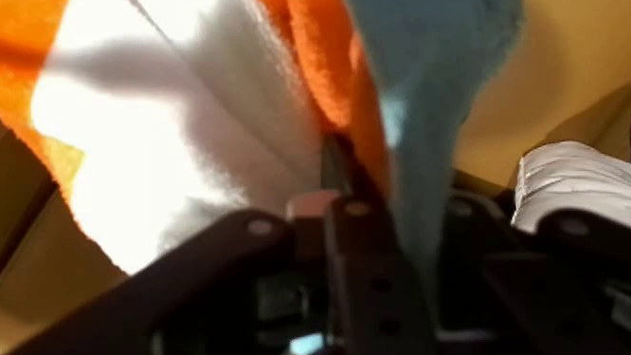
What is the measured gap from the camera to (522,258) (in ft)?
0.361

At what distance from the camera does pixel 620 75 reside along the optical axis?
838 mm

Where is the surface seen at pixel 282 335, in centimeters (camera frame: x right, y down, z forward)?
(-0.6, 2.8, 12.8)

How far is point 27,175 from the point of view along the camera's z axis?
765mm

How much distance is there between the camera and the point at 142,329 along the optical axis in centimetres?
9.5

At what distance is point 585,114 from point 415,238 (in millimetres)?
804

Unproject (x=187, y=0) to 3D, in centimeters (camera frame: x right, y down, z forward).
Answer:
(-3.2, -4.4, 16.8)

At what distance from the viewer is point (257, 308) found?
0.404 feet

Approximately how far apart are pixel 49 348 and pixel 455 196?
0.260ft

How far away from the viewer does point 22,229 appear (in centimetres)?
73.9

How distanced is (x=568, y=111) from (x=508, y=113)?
7.0 centimetres

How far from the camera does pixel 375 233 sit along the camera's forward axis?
0.403 ft

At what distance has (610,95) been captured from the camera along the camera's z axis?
856 millimetres

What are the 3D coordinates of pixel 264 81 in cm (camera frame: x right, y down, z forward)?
(-1.3, -2.4, 17.0)

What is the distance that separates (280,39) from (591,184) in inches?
27.42

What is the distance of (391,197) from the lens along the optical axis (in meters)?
0.137

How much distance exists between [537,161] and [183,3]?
760 millimetres

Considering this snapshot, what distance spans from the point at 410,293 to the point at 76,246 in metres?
0.710
